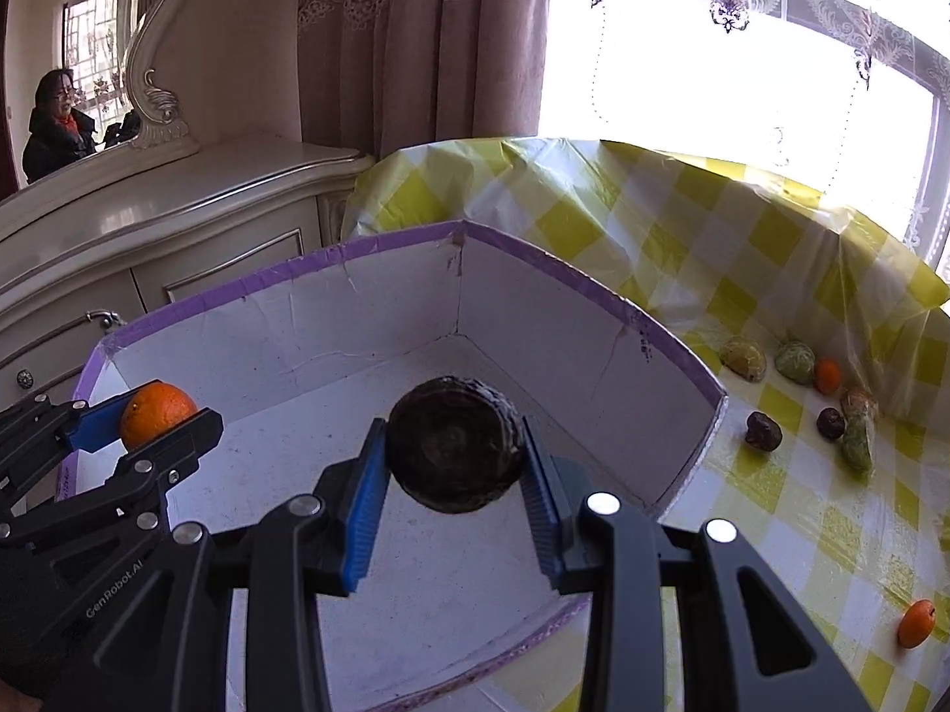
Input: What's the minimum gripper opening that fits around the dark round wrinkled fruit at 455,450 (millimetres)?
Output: Approx. 38 mm
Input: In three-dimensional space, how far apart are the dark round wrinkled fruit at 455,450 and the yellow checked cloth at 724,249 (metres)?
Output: Approx. 0.471 m
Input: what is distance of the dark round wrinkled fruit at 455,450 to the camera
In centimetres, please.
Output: Approx. 10.3 cm
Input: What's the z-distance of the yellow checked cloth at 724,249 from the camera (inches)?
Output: Approx. 16.2 in
